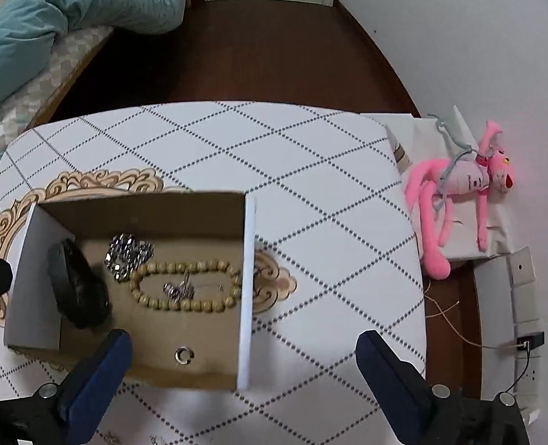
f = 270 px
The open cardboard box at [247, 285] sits 5.8 inches from the camera.
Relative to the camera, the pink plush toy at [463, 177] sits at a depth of 21.7 inches.
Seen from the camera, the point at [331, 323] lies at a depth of 8.4 inches.
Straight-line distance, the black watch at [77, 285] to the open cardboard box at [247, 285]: 5.2 inches.
